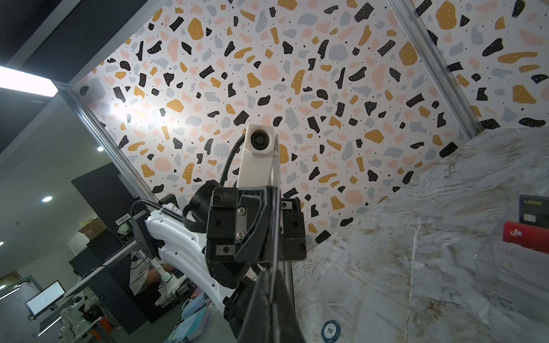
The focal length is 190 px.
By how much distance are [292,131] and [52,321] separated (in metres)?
3.415

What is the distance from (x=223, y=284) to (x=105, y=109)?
2.499ft

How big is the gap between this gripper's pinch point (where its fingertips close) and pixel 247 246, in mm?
67

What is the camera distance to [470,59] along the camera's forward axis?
0.519 m

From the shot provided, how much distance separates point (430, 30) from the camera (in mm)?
568

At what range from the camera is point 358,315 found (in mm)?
359

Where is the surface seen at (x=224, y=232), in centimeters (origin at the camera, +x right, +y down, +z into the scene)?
(-4.7, 6.0, 19.6)

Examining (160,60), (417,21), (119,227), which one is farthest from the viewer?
(119,227)

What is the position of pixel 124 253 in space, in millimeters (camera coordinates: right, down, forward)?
(-559, 300, 736)

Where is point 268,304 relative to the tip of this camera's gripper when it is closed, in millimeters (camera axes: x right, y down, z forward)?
(0, -4, -24)

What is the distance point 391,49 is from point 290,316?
2.573 ft

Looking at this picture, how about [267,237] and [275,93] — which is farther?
[275,93]

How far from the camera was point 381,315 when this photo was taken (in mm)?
333

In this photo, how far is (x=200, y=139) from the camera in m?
0.705

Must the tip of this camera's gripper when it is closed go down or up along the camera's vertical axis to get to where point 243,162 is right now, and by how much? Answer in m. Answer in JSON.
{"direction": "up", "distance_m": 0.058}

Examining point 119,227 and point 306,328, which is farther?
point 119,227

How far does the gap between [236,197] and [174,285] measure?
1.269 m

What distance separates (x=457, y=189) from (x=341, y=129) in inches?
13.21

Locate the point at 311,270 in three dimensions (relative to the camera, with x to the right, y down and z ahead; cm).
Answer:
(11.8, 27.2, 55.1)

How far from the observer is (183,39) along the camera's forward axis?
66.9 centimetres

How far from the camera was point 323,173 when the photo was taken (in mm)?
686

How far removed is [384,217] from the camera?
1.772ft

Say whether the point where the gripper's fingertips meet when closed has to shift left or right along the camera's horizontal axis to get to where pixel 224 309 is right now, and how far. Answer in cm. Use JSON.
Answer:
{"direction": "left", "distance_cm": 8.7}

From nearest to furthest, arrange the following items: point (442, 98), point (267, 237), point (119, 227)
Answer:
point (267, 237), point (442, 98), point (119, 227)

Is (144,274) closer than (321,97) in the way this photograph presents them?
No

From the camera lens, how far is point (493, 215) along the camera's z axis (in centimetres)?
35.2

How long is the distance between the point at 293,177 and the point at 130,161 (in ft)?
1.998
